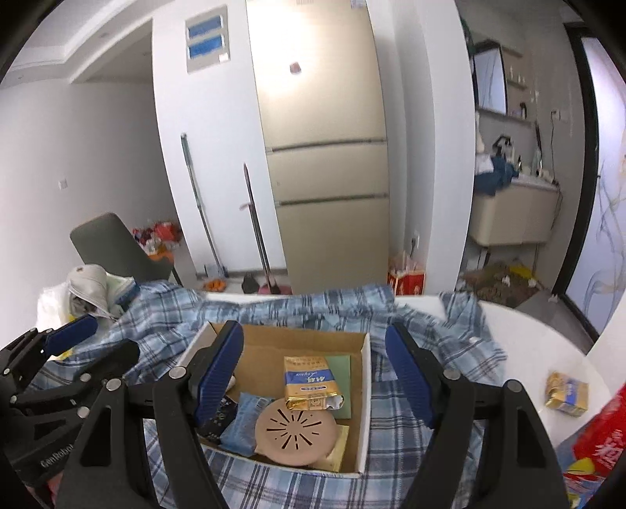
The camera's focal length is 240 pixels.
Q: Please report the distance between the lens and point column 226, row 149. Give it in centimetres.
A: 139.8 centimetres
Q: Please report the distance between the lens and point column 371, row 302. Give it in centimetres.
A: 41.1 centimetres
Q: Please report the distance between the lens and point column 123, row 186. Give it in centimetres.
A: 215.2 centimetres
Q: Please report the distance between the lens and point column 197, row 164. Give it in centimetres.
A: 145.5 centimetres
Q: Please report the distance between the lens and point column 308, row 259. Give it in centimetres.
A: 120.2 centimetres
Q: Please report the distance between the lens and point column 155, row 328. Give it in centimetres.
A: 35.9 centimetres
